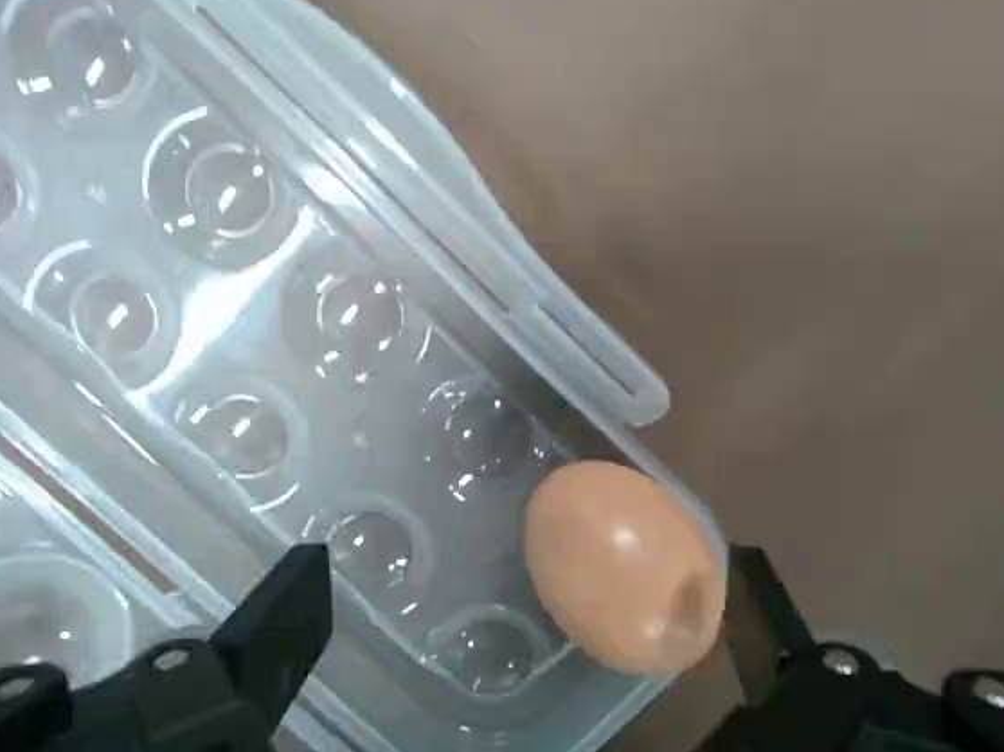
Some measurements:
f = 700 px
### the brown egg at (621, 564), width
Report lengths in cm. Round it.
5

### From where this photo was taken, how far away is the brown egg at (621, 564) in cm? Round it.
15

